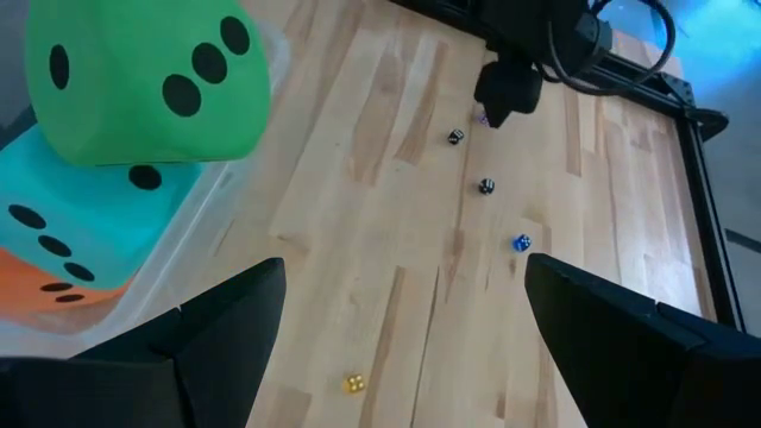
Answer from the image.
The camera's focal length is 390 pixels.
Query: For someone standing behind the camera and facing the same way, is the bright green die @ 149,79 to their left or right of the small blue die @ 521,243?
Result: Left.
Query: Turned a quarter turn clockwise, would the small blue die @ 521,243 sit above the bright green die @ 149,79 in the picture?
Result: No.
